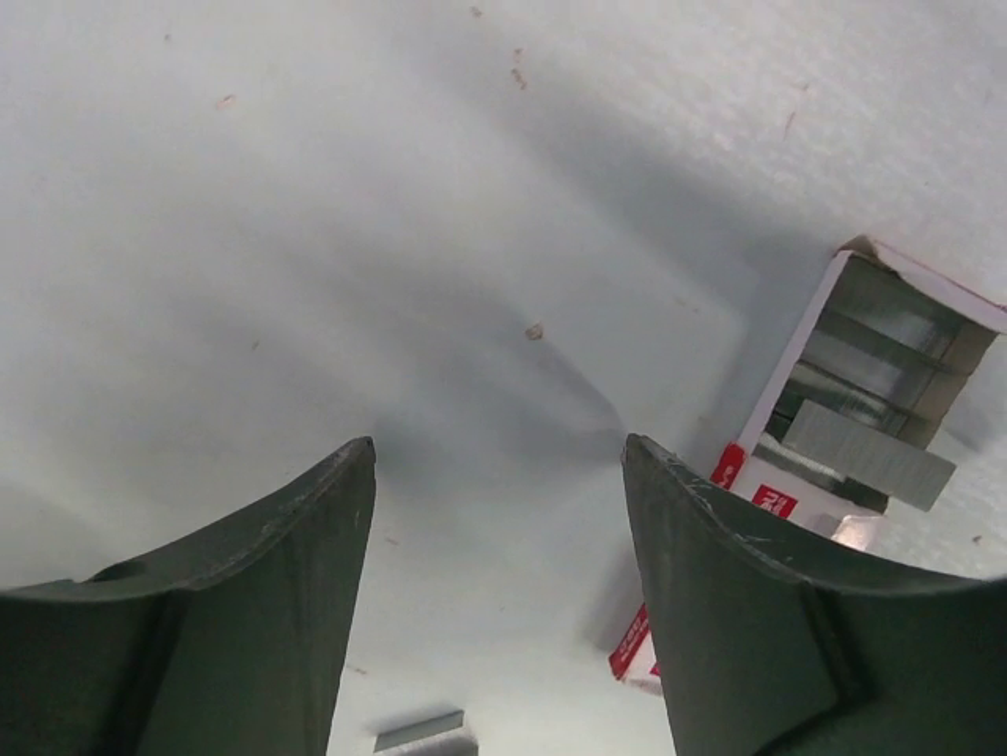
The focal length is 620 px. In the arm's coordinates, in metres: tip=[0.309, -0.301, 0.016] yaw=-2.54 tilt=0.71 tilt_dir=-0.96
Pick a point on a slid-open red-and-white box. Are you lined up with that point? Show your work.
Slid-open red-and-white box: at (889, 339)
Spot straight below the gripper: (501, 450)
Error right in the image ≈ 0.092 m
Error up in the image ≈ 0.028 m
Image right, in the arm's axes = (cos(yaw), sin(yaw)) = (cos(-2.54), sin(-2.54)) = (-0.824, -0.566)
Image up, in the arm's axes = (-sin(yaw), cos(yaw)) = (0.566, -0.824)
Move = error right · image right + error up · image up = 0.092 · (-0.824, -0.566) + 0.028 · (0.566, -0.824) = (-0.060, -0.075) m
Target = tip + move = (0.309, -0.301) + (-0.060, -0.075) = (0.249, -0.376) m
Distance to move = √((-0.060)² + (-0.075)²) = 0.096 m
Lined up (within 0.02 m)? 0.096 ≥ 0.02, so no
